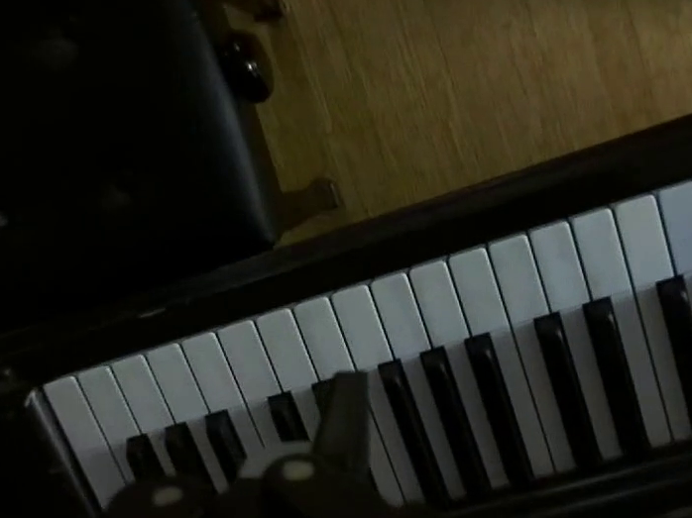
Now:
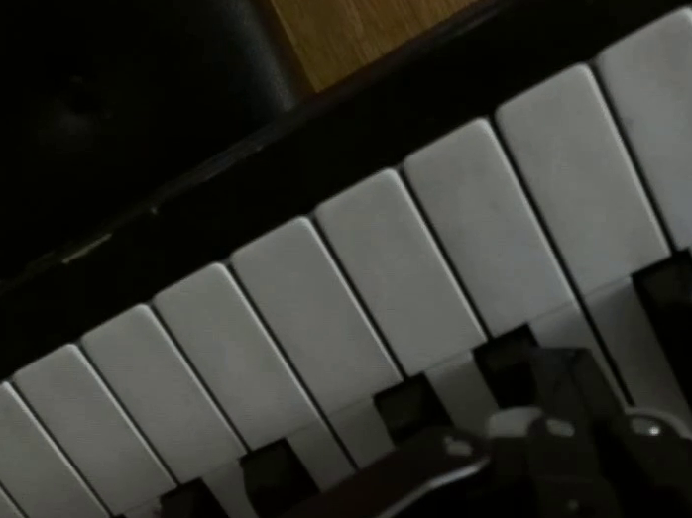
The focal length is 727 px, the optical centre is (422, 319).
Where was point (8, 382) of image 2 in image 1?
[109, 367]
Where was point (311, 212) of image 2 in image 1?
[254, 319]
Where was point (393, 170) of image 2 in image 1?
[289, 309]
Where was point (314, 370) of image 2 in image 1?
[244, 383]
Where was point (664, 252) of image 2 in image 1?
[390, 359]
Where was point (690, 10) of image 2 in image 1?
[405, 274]
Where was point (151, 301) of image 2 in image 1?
[180, 343]
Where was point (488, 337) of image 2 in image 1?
[318, 381]
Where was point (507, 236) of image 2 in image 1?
[331, 342]
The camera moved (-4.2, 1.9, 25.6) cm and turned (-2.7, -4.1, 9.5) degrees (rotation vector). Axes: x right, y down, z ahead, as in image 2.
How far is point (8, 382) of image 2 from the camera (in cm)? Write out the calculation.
Match in image 1: (109, 367)
Lens distortion: small
Without the rotation = (109, 367) rotated by (2.7, 4.1, -9.5) degrees = (179, 377)
Disparity in x = 179 - 8 = 171 px
Pixels from centre = 179 - 422 = -243 px
Depth = (focal length * move right - pixels from centre * move ahead) / disparity = (727 * (-4.2) - (-243) * 25.6) / 171 = (-3053.4 - (-6220.8)) / 171 = 3167.4 / 171 = 18.5 cm
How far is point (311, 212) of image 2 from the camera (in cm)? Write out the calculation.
Match in image 1: (254, 319)
Lens distortion: small
Without the rotation = (254, 319) rotated by (2.7, 4.1, -9.5) degrees = (307, 308)
Disparity in y = 308 - 212 = 96 px
Pixels from centre = 308 - 319 = -11 px
Depth = (focal length * move down - pixels from centre * move ahead) / disparity = (727 * 1.9 - (-11) * 25.6) / 96 = (1381.3 - (-281.6)) / 96 = 1662.9 / 96 = 17.3 cm
